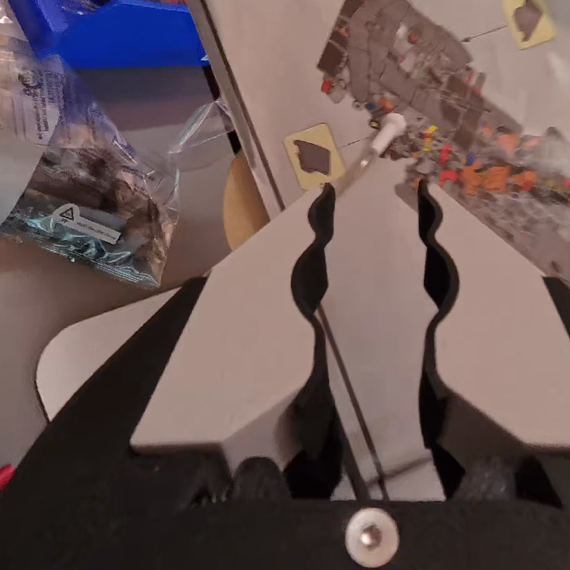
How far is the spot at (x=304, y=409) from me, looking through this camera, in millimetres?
Around 74 mm

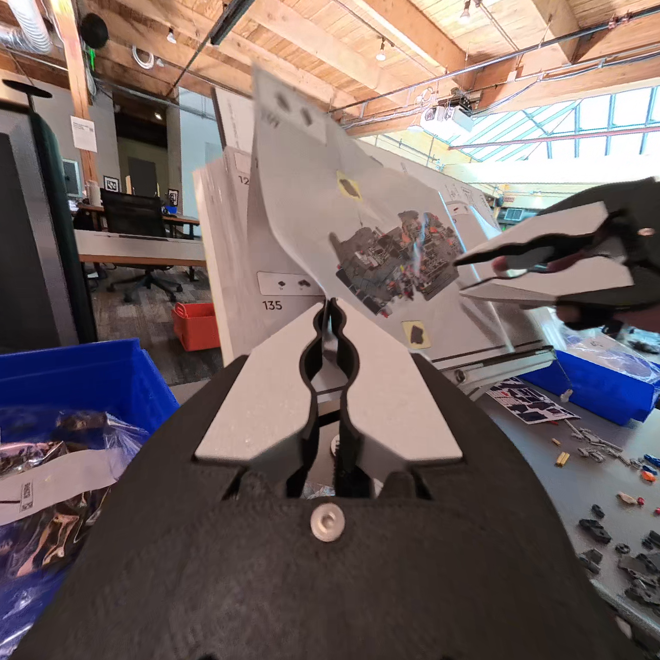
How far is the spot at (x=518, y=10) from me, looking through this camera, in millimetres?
Around 2975 mm

